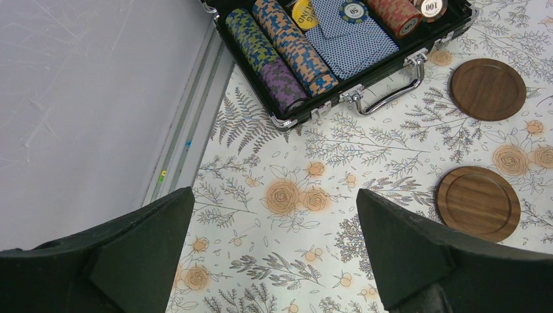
Distance from the jaw tips to the black case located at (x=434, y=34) along the approach axis? Use a full sentence.
Depth-wise, along the approach, the black case lies in front of the fingers by 263mm.

what's the side-to-side gap from the fingers to the black case
Use a full sentence.
The side offset from the fingertips to the black case works out to 199mm right.

